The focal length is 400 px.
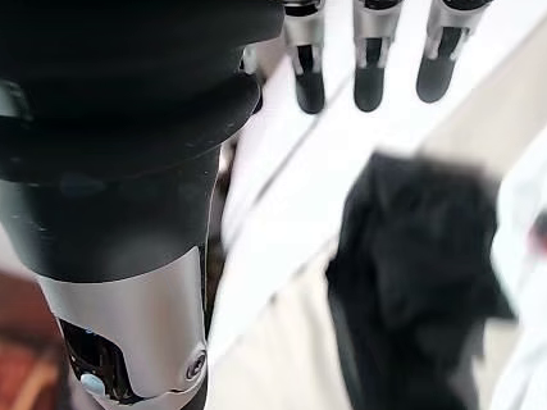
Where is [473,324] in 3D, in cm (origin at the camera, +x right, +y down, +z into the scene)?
(18.4, 11.0, 35.8)

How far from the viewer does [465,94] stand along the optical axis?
477mm

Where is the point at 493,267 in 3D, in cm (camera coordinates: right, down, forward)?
(20.5, 5.8, 36.0)

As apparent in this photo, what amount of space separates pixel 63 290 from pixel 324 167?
26.45 inches

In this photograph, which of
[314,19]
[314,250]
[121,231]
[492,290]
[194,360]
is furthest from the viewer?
[314,250]

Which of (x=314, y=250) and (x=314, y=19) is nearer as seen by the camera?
(x=314, y=19)

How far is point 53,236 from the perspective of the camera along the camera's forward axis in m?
0.06

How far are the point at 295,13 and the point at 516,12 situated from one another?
463 mm

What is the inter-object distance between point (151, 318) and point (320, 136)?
0.74m

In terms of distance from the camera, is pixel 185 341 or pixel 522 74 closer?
pixel 185 341

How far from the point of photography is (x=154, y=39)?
50mm

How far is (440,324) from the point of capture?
0.37m

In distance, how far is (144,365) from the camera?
82 millimetres

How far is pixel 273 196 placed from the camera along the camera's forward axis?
88.3cm

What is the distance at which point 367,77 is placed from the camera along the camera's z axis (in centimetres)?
16.1

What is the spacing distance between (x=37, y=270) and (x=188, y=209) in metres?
0.03

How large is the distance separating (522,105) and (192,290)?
434 mm

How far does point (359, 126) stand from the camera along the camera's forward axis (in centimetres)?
67.7

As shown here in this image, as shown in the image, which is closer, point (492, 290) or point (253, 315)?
point (492, 290)

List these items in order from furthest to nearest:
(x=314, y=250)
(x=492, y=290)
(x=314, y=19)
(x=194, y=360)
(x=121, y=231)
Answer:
(x=314, y=250), (x=492, y=290), (x=314, y=19), (x=194, y=360), (x=121, y=231)

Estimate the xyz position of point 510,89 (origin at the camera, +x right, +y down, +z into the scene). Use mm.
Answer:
(256, -125, 420)

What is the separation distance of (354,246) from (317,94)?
311mm

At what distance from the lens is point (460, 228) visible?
1.246 feet
